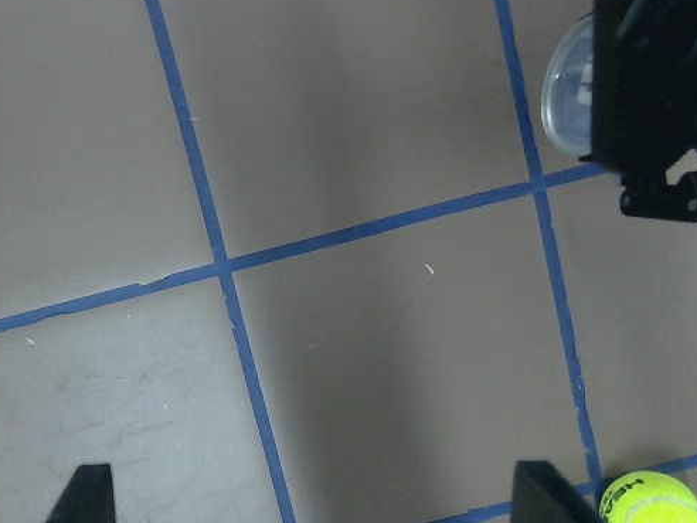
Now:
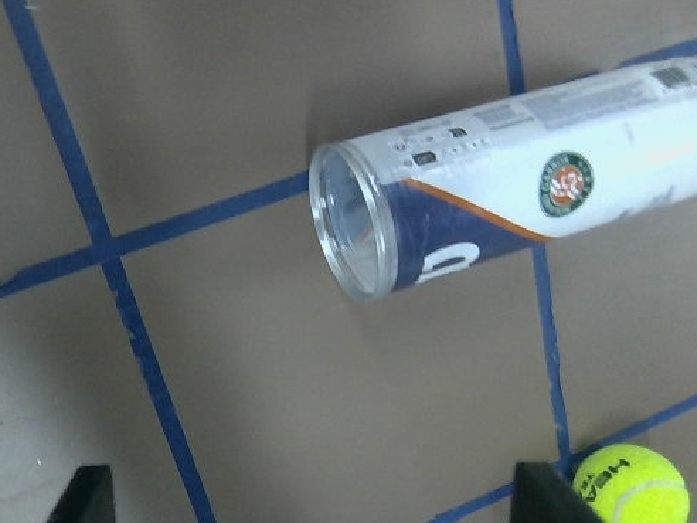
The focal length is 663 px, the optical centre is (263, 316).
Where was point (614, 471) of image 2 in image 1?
[628, 487]
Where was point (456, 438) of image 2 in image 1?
[487, 444]
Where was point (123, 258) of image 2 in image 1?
[234, 273]
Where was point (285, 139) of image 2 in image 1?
[349, 199]
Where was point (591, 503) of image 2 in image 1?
[607, 514]
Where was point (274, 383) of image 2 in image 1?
[334, 374]
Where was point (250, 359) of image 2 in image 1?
[316, 353]
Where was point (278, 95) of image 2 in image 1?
[345, 170]
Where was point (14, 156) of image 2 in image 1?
[172, 203]
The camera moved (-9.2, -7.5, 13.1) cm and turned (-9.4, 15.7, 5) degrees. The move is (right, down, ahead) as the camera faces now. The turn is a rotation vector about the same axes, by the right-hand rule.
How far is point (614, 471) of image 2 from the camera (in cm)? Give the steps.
Same point in image 1: (628, 487)
Lens distortion: small
Without the rotation = (628, 487) rotated by (9.4, -15.7, -5) degrees = (419, 342)
Shift in x = 419 - 614 = -195 px
Pixels from centre = 419 - 263 = 156 px
Depth = (focal length × move right - pixels from centre × move ahead) / shift = (663 × (-9.2) - 156 × 13.1) / (-195) = (-6099.6 - 2043.6) / (-195) = -8143.2 / (-195) = 41.8 cm
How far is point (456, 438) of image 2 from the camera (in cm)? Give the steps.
Same point in image 1: (487, 444)
Lens distortion: small
Without the rotation = (487, 444) rotated by (9.4, -15.7, -5) degrees = (300, 319)
Shift in x = 300 - 456 = -156 px
Pixels from centre = 300 - 263 = 37 px
Depth = (focal length × move right - pixels from centre × move ahead) / shift = (663 × (-9.2) - 37 × 13.1) / (-156) = (-6099.6 - 484.7) / (-156) = -6584.3 / (-156) = 42.2 cm
